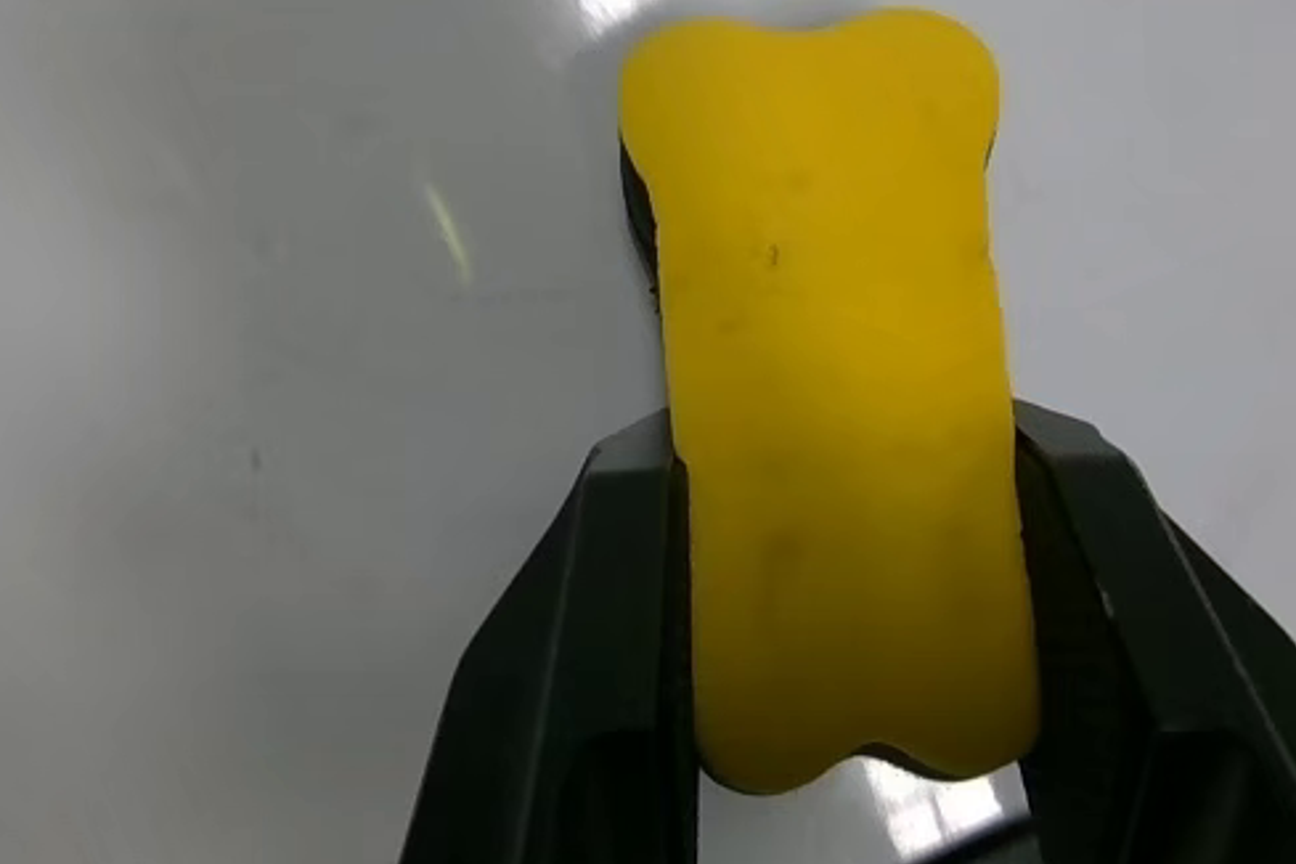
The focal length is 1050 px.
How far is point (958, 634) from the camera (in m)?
0.08
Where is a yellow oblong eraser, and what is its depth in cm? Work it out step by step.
Position in the image: (812, 162)
Endpoints: (804, 34), (851, 753)
Size in the image = √((851 − 804)² + (753 − 34)²) = 721 px
Actual size ≈ 5.9 cm
Depth = focal length × actual size / size in the image = 1050 × 5.9 / 721 = 8.6 cm
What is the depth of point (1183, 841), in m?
0.07
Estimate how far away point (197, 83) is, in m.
0.11
